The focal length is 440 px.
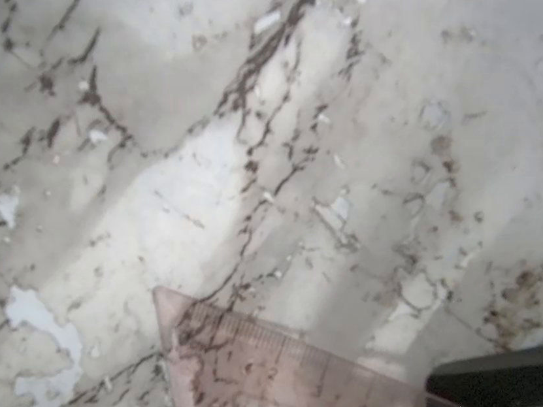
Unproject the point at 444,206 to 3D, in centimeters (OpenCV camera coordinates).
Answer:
(3.7, 0.2, 10.0)

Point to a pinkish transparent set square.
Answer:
(284, 400)

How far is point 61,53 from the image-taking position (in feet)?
0.291

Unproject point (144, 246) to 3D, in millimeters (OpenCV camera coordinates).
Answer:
(-26, 9, 88)

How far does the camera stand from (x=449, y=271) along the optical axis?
100 mm

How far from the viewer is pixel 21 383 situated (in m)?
0.082

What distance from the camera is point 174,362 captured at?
8.7cm

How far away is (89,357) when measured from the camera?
3.32 inches

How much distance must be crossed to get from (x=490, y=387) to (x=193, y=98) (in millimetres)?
80

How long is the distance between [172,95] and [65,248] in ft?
0.118

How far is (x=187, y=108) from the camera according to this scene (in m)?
0.092

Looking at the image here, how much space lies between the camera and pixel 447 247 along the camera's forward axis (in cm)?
10.0

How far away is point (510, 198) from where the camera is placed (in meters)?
0.103

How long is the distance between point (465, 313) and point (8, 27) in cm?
10.9
